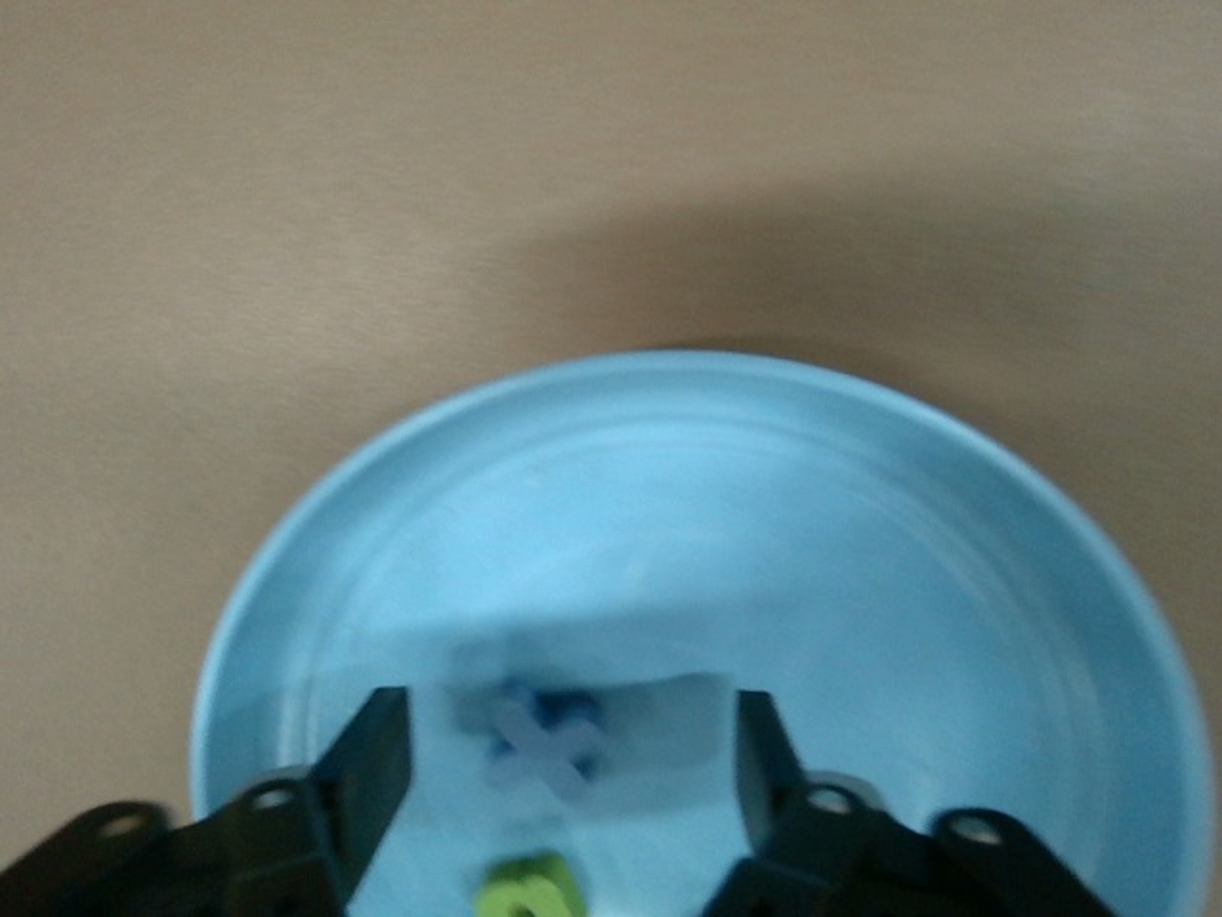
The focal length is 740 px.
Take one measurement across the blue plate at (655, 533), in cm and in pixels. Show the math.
Real span ≈ 17.6 cm
Opposite edges: (216, 634), (1169, 634)
Apparent span = 1169 − 216 = 953 px
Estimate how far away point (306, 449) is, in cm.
16.3
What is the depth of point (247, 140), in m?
0.149
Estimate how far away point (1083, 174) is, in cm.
13.9
